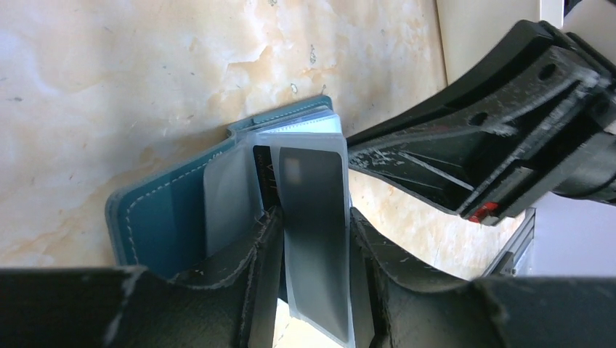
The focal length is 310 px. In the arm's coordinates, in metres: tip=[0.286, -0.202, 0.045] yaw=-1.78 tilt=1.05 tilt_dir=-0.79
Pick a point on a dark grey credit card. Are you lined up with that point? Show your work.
Dark grey credit card: pixel (312, 180)
Where the gripper would land if lowered straight down: (313, 214)
Error right in the image ≈ -0.004 m
Error up in the image ≈ 0.017 m
Image right, in the arm's axes = (cos(yaw), sin(yaw)) = (cos(-1.78), sin(-1.78)) = (-0.208, -0.978)
Image up, in the arm's axes = (-sin(yaw), cos(yaw)) = (0.978, -0.208)
Move = error right · image right + error up · image up = -0.004 · (-0.208, -0.978) + 0.017 · (0.978, -0.208) = (0.017, 0.000) m
New position = tip + move = (0.286, -0.202) + (0.017, 0.000) = (0.303, -0.202) m
Distance to move = √(0.017² + 0.000²) = 0.017 m
Lined up (within 0.02 m)? 0.017 < 0.02, so yes
